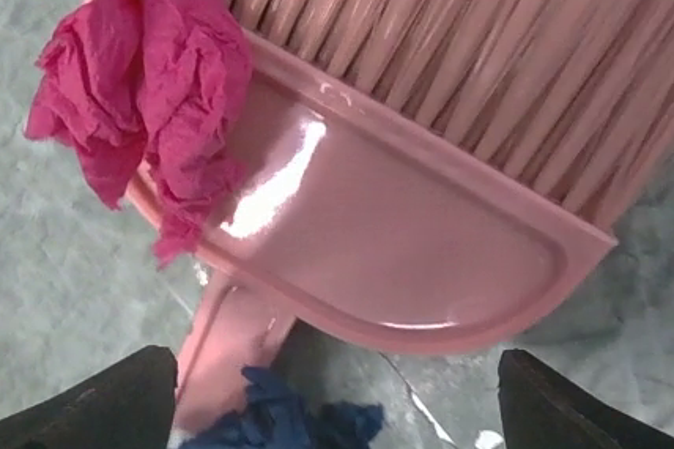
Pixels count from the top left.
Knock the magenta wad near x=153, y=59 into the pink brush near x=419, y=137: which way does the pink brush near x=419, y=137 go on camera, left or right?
right
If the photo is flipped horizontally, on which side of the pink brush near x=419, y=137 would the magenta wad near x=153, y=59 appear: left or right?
right
